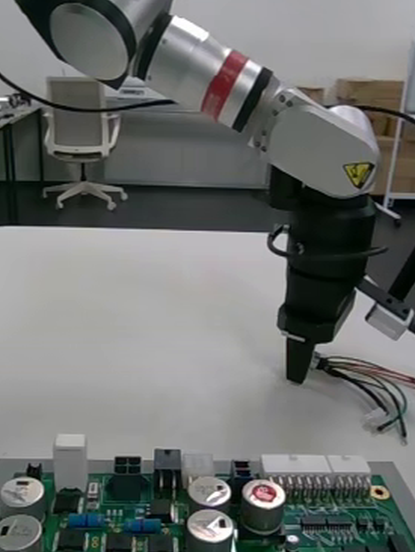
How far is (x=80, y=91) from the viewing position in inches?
172.93

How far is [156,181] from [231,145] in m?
0.697

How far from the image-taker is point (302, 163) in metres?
0.546

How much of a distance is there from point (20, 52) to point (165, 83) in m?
4.796

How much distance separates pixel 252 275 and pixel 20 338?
0.439 m

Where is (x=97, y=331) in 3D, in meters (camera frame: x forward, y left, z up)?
(0.766, 0.144, -0.072)

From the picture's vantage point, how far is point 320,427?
581 millimetres

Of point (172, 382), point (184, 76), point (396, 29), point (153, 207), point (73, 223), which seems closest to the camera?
point (184, 76)

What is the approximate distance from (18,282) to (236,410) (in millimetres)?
483

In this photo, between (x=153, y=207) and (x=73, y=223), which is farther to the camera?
(x=153, y=207)

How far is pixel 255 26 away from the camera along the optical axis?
15.694 ft

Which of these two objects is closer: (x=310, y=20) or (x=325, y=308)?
(x=325, y=308)

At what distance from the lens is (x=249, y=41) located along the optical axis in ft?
15.756

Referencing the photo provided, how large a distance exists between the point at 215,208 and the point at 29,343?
3.929 meters

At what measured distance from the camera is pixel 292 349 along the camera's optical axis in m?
0.640

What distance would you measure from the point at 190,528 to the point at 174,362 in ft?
1.567

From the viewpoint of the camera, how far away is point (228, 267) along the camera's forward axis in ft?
3.477

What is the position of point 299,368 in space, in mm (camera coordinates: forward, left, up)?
(644, -99, -101)

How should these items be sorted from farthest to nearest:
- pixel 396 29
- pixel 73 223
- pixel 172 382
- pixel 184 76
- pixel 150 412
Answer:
pixel 396 29 > pixel 73 223 > pixel 172 382 > pixel 150 412 > pixel 184 76

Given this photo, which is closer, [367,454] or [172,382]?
[367,454]

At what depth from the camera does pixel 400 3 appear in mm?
4901

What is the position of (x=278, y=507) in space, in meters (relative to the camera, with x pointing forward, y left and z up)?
(0.234, -0.028, -0.093)

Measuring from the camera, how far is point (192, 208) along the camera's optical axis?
4565 mm
